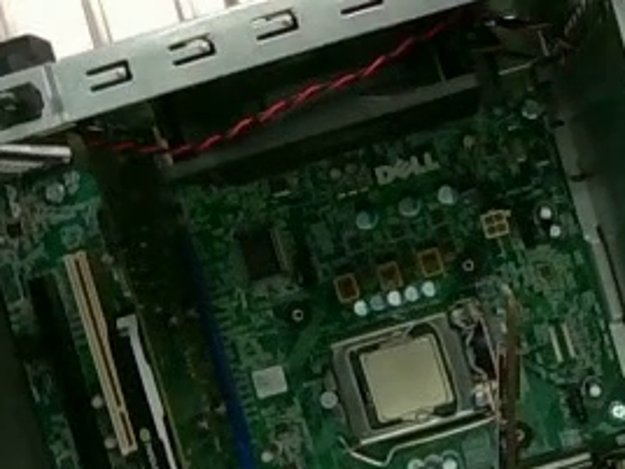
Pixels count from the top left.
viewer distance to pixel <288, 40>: 0.234 m.
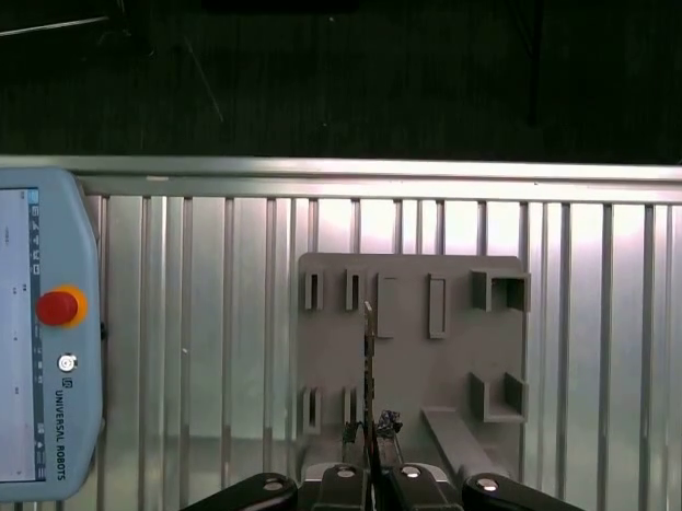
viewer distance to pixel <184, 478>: 0.406 m.
